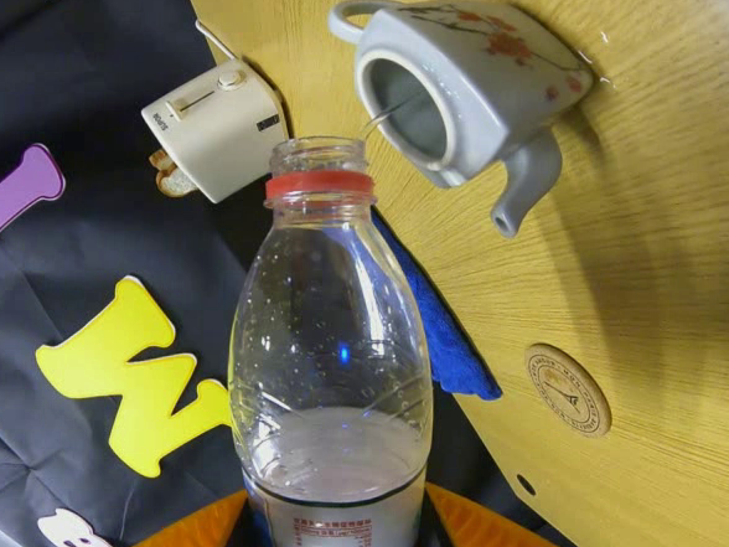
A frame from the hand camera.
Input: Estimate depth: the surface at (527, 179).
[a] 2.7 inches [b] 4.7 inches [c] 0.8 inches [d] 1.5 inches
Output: b
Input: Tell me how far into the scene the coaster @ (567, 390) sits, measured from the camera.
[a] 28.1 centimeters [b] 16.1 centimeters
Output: a
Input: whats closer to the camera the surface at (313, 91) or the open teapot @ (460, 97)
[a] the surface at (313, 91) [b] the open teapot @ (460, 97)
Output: b
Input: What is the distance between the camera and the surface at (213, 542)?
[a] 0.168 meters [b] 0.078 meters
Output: b
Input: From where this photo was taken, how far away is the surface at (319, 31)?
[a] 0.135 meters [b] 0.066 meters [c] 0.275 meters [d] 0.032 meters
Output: c
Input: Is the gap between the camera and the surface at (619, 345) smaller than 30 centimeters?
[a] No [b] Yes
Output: b
